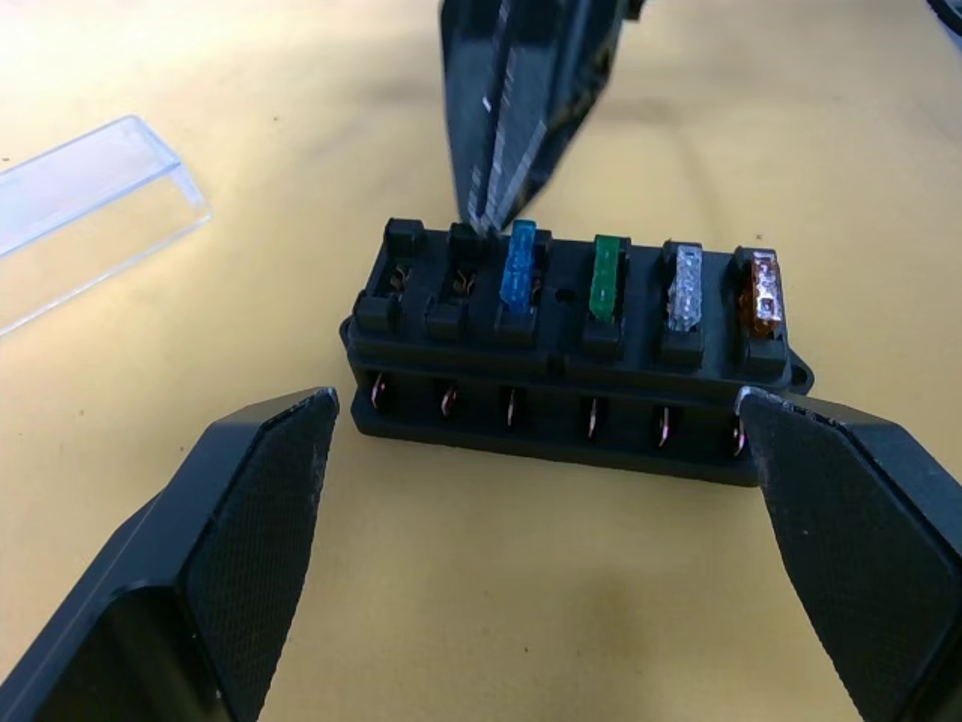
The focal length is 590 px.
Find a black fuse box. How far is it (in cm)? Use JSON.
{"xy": [552, 382], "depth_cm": 11.7}
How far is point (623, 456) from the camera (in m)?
0.123
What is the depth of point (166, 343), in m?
0.155
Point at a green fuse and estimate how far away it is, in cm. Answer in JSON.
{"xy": [603, 300], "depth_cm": 11.5}
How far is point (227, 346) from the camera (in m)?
0.153
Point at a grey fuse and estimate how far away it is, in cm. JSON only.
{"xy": [686, 286], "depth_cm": 11.5}
